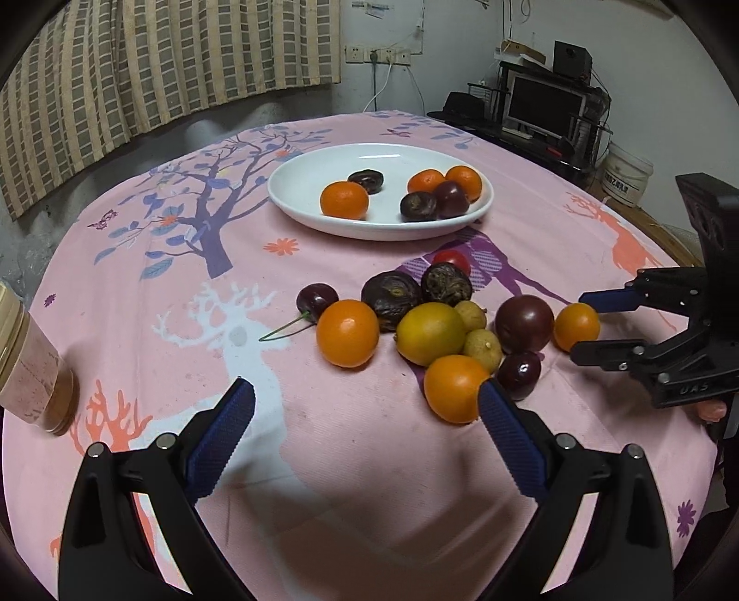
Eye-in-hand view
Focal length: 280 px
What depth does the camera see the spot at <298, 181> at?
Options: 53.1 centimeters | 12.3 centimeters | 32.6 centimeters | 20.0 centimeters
32.6 centimeters
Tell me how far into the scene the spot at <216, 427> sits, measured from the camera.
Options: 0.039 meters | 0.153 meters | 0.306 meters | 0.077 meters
0.077 meters
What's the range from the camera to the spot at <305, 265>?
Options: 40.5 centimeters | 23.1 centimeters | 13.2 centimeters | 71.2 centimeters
23.1 centimeters
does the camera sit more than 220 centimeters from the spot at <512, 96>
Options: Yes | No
No
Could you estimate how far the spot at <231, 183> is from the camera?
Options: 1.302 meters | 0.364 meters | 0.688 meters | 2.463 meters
0.364 meters
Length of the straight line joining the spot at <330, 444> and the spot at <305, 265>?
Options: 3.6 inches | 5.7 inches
5.7 inches
